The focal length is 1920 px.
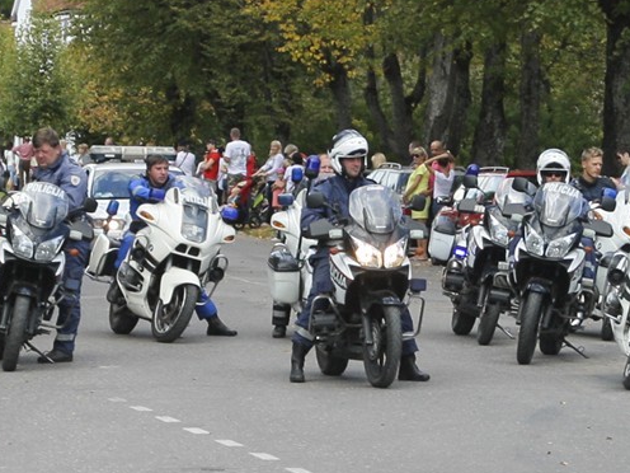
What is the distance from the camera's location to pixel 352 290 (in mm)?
12506

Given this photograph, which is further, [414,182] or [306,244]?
[414,182]

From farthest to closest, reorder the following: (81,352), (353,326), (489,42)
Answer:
(489,42) > (81,352) > (353,326)

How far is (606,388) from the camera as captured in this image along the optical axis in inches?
504

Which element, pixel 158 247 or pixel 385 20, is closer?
pixel 158 247

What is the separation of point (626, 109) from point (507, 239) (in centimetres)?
1587

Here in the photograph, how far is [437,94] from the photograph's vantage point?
4188 centimetres

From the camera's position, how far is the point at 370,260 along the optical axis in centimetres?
1234

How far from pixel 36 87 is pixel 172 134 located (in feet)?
19.2

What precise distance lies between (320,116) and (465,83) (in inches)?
387

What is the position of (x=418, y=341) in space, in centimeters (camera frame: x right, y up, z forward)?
(88, -89, 1634)

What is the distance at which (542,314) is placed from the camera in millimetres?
14414

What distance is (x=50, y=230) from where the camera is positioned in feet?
44.4

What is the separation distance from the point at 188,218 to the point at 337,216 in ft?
10.5

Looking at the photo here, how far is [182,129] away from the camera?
5785 cm

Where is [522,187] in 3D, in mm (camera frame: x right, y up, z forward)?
(1569, 369, 14516)

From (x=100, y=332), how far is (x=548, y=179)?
14.3ft

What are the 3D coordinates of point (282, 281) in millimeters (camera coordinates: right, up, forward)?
(-260, -362, 15441)

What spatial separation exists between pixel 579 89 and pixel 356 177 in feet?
143

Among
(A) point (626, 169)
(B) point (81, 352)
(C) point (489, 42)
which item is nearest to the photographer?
(B) point (81, 352)

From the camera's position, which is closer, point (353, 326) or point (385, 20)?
point (353, 326)

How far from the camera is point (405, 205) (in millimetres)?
25192

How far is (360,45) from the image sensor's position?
43.1 m
